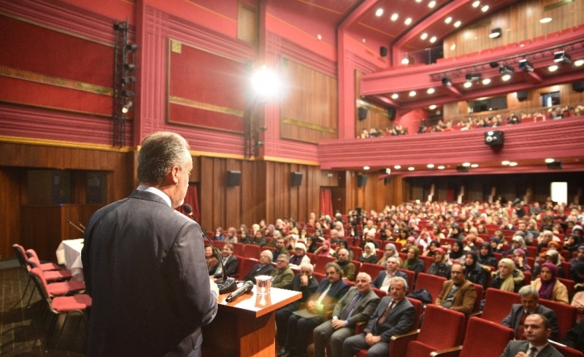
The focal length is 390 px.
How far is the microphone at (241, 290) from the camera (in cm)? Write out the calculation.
Edge pixels: (227, 302), (252, 281)
True span across the view ≈ 15.3 cm
Apparent span = √((252 - 227)² + (302 - 281)²) = 33 px
Depth = focal length · true span / apparent span = 390 · 15.3 / 33 = 180.8 cm
